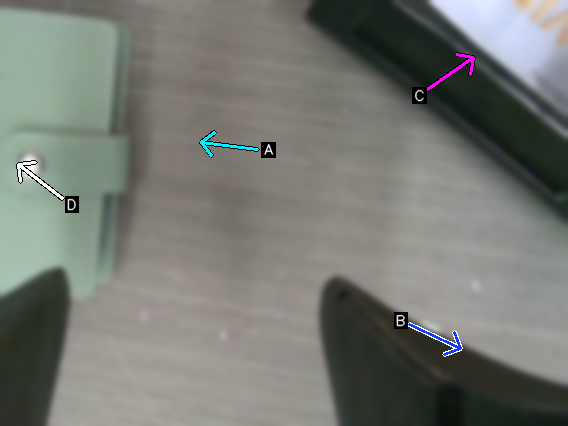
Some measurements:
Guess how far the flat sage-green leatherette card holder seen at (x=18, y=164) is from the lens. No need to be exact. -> 19 centimeters
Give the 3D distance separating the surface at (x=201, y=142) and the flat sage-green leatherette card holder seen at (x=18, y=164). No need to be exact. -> 7 centimeters
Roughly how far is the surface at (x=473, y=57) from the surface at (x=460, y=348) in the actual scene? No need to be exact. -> 11 centimeters
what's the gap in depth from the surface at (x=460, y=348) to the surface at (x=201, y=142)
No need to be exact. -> 12 centimeters
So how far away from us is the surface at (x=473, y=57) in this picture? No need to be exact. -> 18 centimeters
